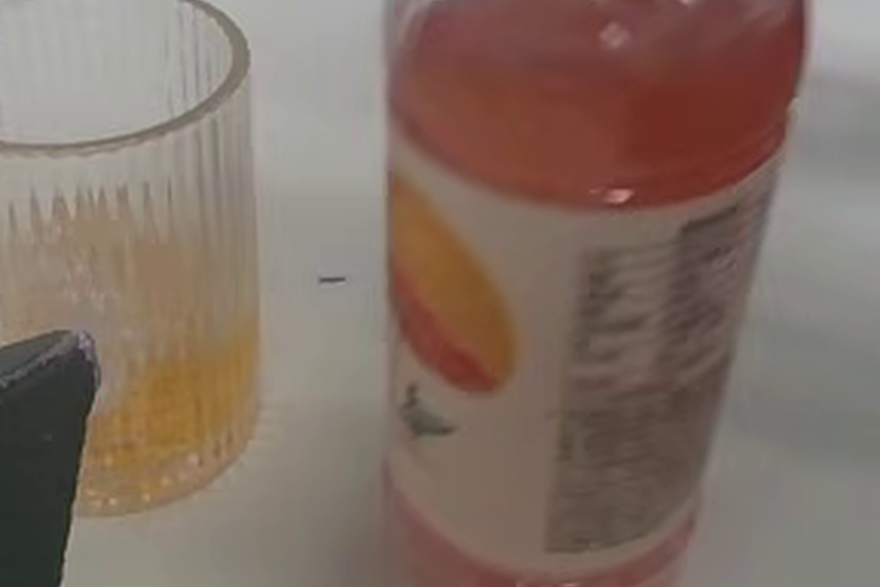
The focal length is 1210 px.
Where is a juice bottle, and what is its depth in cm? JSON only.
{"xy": [594, 1], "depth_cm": 16.0}
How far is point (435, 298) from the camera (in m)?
0.188
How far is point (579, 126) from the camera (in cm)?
16.5
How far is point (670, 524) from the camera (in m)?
0.217
